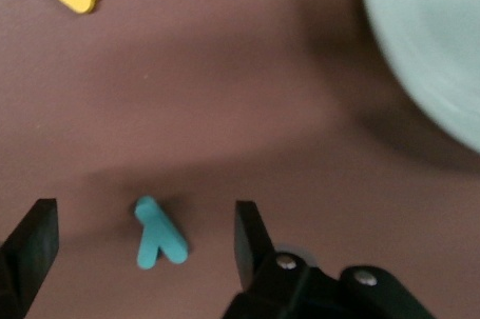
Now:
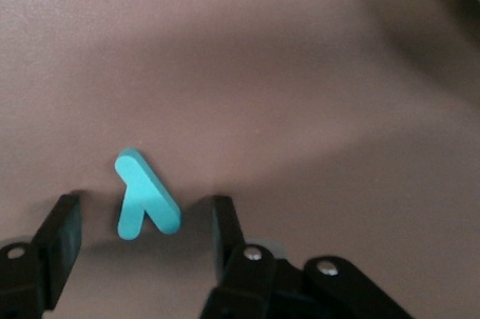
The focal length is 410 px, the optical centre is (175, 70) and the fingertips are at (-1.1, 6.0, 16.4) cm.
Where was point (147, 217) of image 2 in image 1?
[161, 251]
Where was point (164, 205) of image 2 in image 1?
[174, 241]
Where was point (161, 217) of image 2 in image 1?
[172, 250]
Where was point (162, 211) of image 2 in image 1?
[173, 245]
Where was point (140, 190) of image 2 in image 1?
[155, 229]
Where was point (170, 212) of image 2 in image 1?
[179, 246]
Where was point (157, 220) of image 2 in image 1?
[169, 253]
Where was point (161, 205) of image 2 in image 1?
[172, 241]
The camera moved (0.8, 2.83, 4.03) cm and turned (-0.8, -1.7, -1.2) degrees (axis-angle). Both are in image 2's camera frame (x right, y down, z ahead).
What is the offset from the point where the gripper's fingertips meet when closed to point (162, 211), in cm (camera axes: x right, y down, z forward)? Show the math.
Match in image 1: (173, 245)
Lens distortion: small, but there's too little parallax to triangulate reliably
Depth by eye ≈ 15.0 cm
Right of the camera = (x - centre x) × depth / focal length = (162 - 175) × 15.0 / 410 = -0.5 cm
Down from the camera = (y - centre y) × depth / focal length = (211 - 70) × 15.0 / 410 = 5.2 cm
Offset = (right, down, depth) - fingertips = (-0.5, 5.2, 15.0) - (-1.1, 6.0, 16.4) = (0.6, -0.8, -1.4) cm
Would the fingertips close on that exact spot? yes
